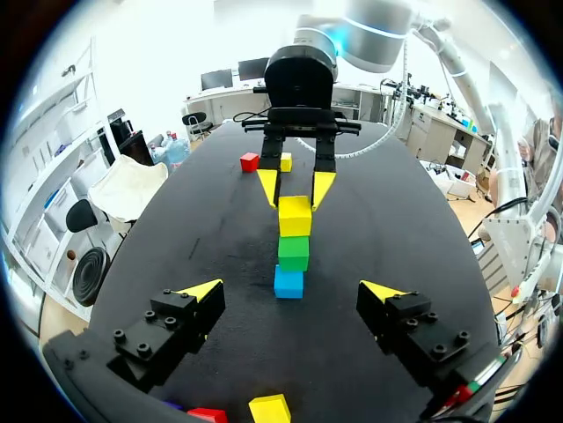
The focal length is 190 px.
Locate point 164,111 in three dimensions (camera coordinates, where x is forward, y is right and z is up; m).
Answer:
(1.857, -1.759, 1.458)

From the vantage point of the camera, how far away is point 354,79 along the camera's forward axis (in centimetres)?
210.6

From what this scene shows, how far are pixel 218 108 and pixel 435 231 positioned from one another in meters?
3.541

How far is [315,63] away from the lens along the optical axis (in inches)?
4.96

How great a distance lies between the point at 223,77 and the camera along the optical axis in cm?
230.3

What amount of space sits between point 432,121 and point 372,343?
200.8 centimetres

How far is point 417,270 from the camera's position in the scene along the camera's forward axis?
214 mm

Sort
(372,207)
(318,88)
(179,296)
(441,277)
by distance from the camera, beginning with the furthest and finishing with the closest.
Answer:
(372,207)
(441,277)
(318,88)
(179,296)

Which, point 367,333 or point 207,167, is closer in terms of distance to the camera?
point 367,333

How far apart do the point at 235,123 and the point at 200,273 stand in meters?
0.642

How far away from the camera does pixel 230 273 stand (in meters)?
0.228

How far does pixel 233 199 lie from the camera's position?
0.330 m

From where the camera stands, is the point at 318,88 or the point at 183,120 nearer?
the point at 318,88

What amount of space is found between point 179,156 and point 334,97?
229.4 centimetres

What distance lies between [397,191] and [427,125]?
1.754 meters

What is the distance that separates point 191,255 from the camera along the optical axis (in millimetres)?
247

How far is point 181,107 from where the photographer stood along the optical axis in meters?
2.147

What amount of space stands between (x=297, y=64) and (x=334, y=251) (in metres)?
0.229

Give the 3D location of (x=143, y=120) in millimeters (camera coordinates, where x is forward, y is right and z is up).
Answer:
(1550, -1840, 1195)

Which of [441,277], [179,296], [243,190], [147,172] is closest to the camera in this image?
[179,296]

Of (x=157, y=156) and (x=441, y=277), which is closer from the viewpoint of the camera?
(x=441, y=277)

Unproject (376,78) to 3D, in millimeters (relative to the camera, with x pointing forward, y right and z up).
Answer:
(2005, 1311, 2059)

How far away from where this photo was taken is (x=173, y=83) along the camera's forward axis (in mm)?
1832
